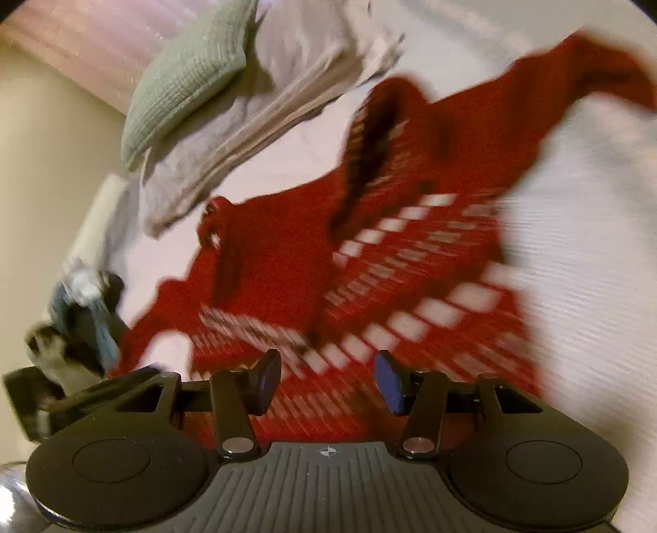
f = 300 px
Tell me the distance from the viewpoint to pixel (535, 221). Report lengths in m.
0.185 meters.
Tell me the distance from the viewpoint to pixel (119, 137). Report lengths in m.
1.453 meters.
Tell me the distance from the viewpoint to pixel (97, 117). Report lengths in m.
1.303 meters.
